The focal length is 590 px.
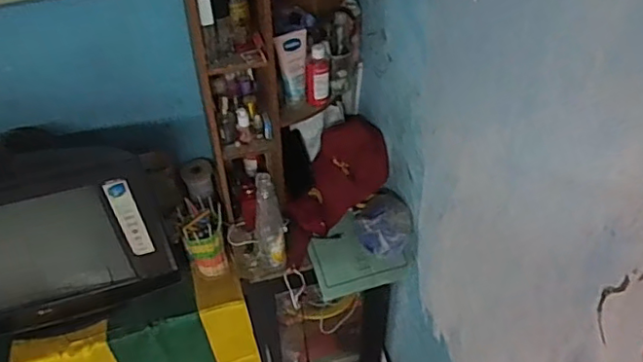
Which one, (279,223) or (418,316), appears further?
(418,316)

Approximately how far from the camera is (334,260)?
54.32 inches

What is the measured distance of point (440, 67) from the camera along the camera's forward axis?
1040 mm

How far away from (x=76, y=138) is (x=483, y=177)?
92.3 centimetres

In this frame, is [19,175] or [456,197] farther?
[19,175]

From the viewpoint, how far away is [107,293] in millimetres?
1369

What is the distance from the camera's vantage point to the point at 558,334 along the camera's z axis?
0.853 m

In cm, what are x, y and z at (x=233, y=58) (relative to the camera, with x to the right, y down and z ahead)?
(-17.9, -24.8, 119.1)

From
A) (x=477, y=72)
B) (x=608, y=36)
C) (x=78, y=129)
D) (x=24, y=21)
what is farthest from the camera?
(x=78, y=129)

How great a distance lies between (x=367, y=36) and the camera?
1.368 meters

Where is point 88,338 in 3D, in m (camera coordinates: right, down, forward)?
(-0.530, 0.357, 1.332)

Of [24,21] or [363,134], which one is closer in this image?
[24,21]

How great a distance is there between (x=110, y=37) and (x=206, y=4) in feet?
1.154

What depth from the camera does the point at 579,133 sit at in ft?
2.353

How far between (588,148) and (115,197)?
0.842 m

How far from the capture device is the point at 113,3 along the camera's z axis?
130.4 centimetres

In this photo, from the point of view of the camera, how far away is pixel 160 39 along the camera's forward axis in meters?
1.384

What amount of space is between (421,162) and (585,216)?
0.525 meters

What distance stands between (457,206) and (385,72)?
377mm

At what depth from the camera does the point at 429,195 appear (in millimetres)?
1227

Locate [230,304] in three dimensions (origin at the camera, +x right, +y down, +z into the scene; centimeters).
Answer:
(-21.8, 29.5, 140.4)

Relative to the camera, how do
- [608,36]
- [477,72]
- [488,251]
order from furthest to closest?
[488,251] → [477,72] → [608,36]

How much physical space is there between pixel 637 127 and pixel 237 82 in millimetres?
959
